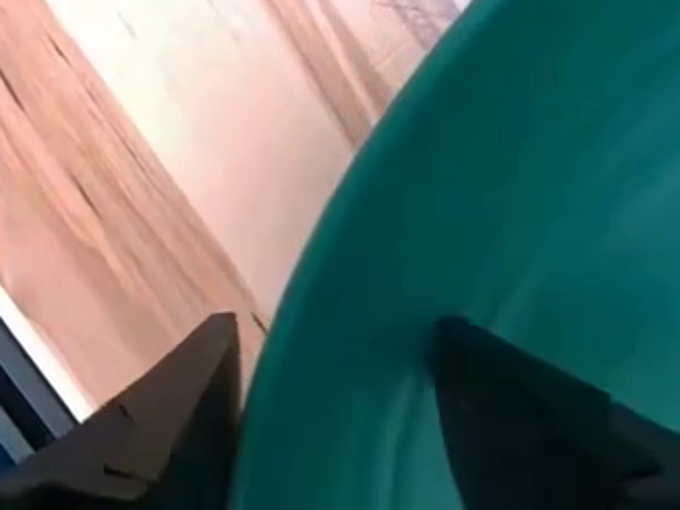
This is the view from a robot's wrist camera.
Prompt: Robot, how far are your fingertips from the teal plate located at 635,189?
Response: 5.5 cm.

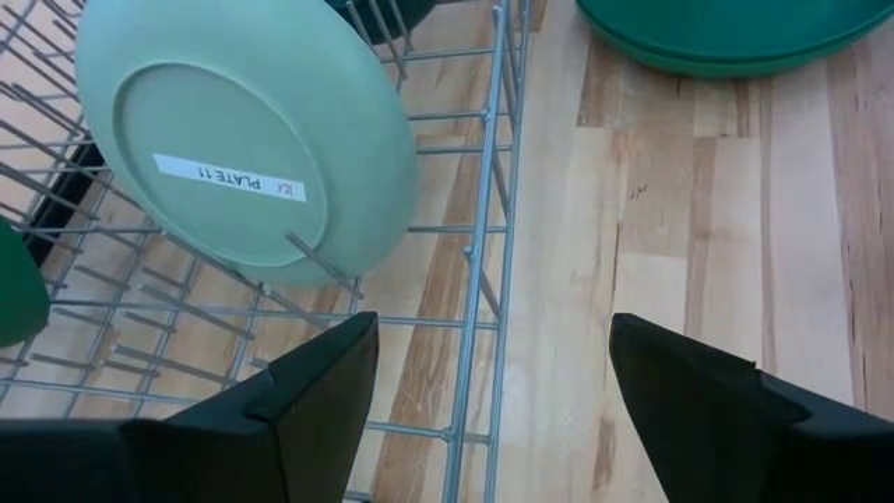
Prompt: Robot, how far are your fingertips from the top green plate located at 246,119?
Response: 16.6 cm.

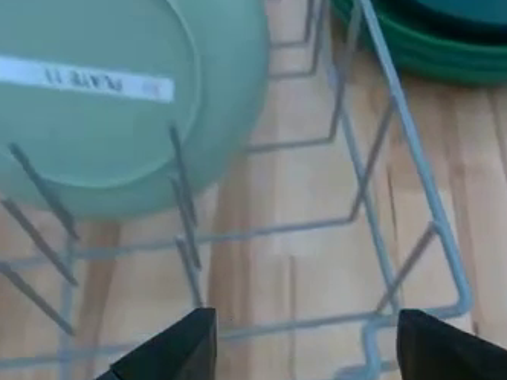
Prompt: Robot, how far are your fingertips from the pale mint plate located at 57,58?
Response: 17.7 cm.

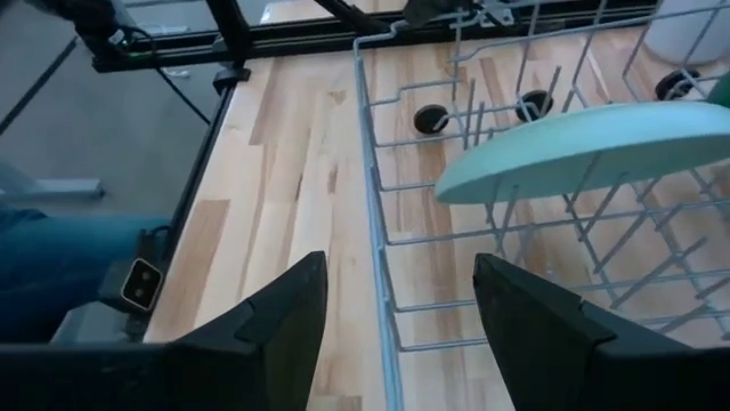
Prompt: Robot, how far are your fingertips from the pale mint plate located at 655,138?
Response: 14.6 cm.

